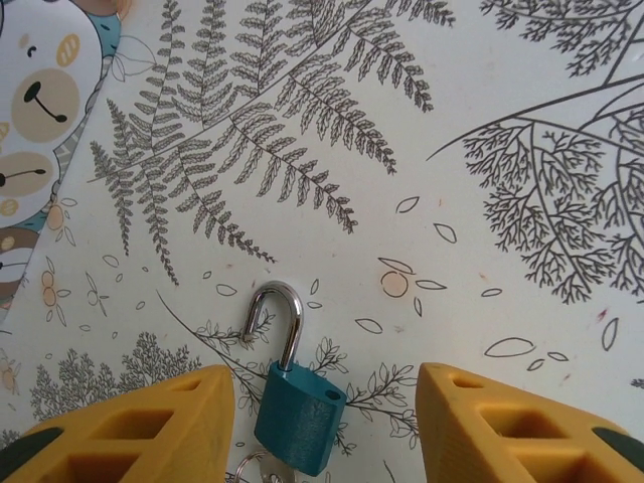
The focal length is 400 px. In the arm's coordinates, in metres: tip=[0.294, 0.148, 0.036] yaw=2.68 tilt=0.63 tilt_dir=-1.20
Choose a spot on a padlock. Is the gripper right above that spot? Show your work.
Padlock: at (299, 417)
Where the gripper would land: (362, 355)
Error right in the picture ≈ -0.014 m
Error up in the picture ≈ -0.016 m
Picture right, in the arm's axes = (cos(yaw), sin(yaw)) = (cos(2.68), sin(2.68)) = (-0.895, 0.445)
Picture up, in the arm's axes = (-sin(yaw), cos(yaw)) = (-0.445, -0.895)
Move = error right × picture right + error up × picture up = -0.014 × (-0.895, 0.445) + (-0.016) × (-0.445, -0.895) = (0.020, 0.008) m
Target = tip + move = (0.294, 0.148) + (0.020, 0.008) = (0.314, 0.156) m
Distance to move = √(0.020² + 0.008²) = 0.022 m
Lined up (within 0.02 m)? 0.022 ≥ 0.02, so no
